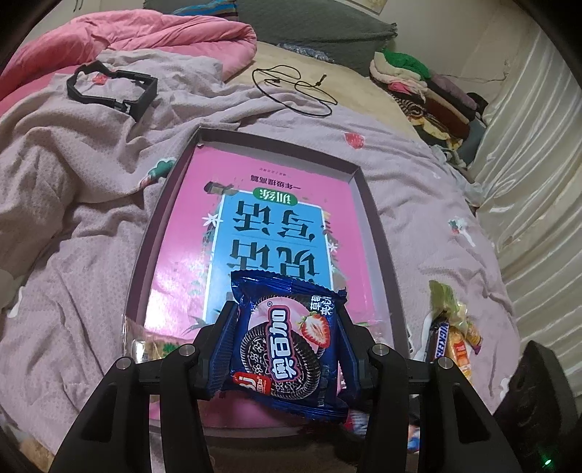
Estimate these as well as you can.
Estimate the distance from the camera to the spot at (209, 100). The z-distance from the camera to the spot at (209, 100) is 30 cm.
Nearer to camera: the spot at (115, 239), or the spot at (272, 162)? From the camera's viewpoint, the closer of the spot at (115, 239) and the spot at (272, 162) is the spot at (115, 239).
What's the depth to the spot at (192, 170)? The image puts the spot at (192, 170) at a depth of 23 cm.
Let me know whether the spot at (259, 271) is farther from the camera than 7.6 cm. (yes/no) yes
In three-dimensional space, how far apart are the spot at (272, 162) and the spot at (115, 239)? The vector from the spot at (272, 162) to the spot at (115, 239) has a length of 21 cm.
